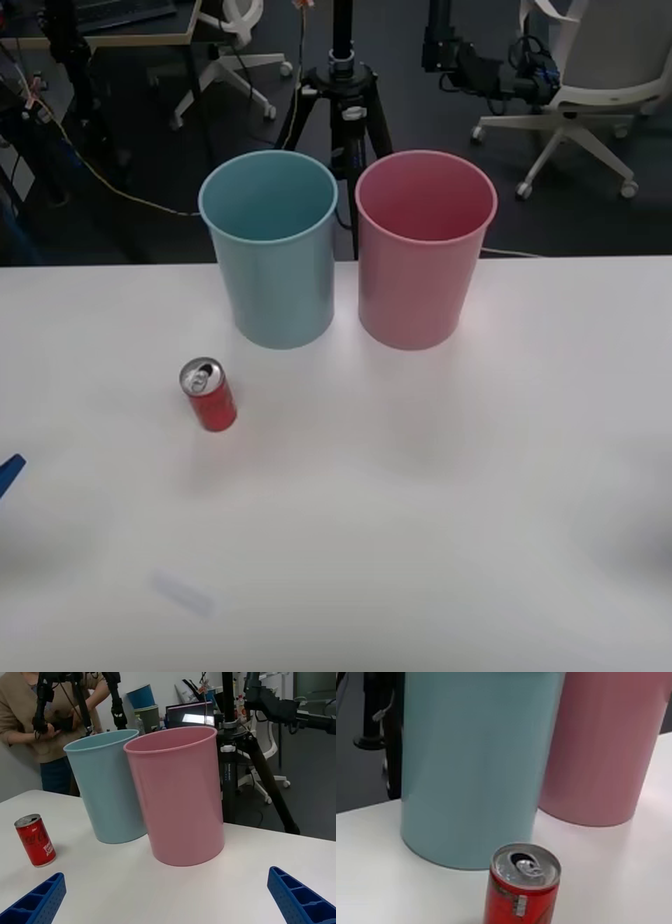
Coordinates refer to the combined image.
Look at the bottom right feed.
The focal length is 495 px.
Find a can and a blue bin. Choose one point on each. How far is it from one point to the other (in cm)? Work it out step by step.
Can: pixel (518, 916), depth ~ 34.9 cm
Blue bin: pixel (477, 743), depth ~ 44.2 cm
Offset across the image ~ 13.0 cm
Depth offset = 44.2 - 34.9 = 9.3 cm
Straight-line distance = sqrt(offset across the image**2 + depth offset**2) = sqrt(13.0**2 + 9.3**2) = 16.0 cm
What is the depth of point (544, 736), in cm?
47.8
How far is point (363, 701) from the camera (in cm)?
328.4
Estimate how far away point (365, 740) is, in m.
0.947
